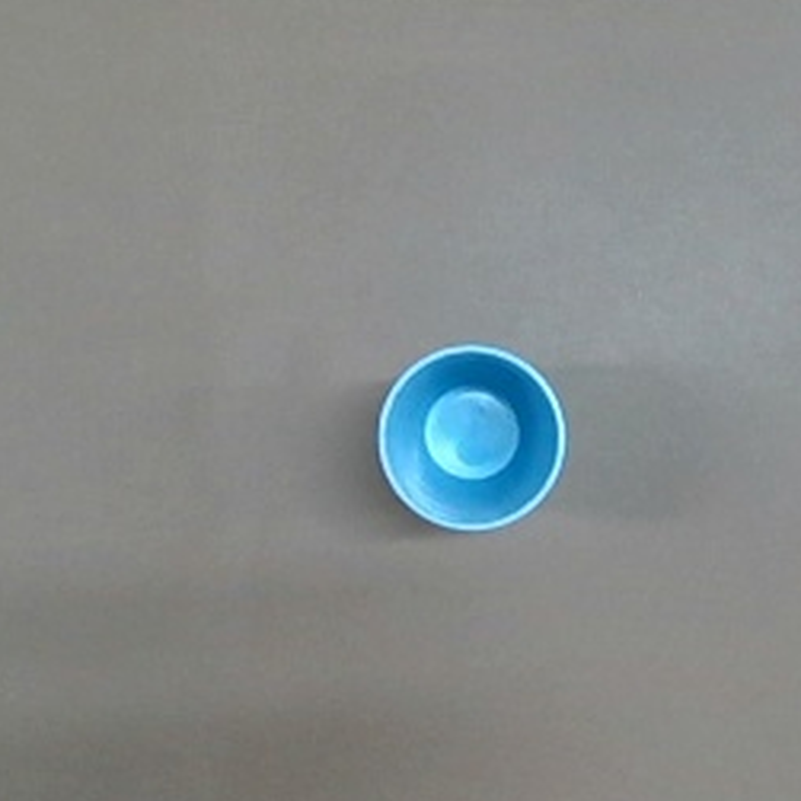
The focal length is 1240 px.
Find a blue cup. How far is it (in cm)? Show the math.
Pixel: (473, 432)
Edge pixels: (472, 346), (472, 531)
Size in pixels = 531 - 346 = 185 px
True size ≈ 8.7 cm
Depth = focal length × true size / size in pixels = 1240 × 8.7 / 185 = 58.3 cm
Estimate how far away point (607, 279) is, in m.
0.618
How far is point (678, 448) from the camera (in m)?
0.625
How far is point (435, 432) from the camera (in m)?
0.616
